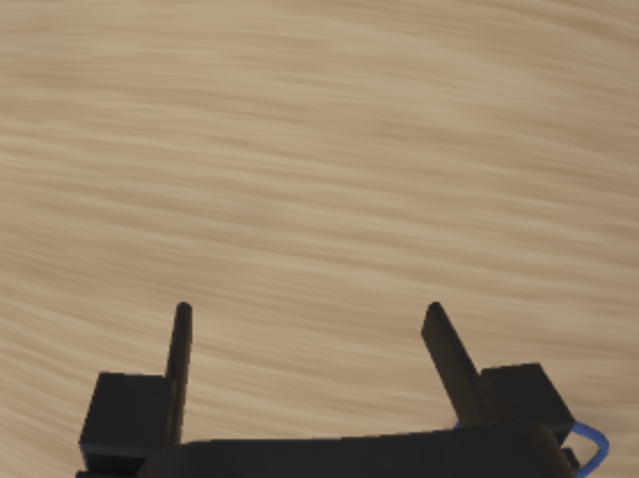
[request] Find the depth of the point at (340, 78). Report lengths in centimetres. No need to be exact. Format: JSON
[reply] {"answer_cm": 21}
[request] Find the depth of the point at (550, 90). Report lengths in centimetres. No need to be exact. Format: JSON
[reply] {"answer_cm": 20}
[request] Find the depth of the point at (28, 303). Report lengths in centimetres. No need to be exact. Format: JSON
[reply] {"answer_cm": 23}
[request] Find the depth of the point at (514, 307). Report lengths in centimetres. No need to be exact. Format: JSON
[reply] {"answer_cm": 21}
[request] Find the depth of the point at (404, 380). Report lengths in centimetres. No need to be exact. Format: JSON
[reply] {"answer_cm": 21}
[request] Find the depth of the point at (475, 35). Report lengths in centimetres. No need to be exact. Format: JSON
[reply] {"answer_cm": 20}
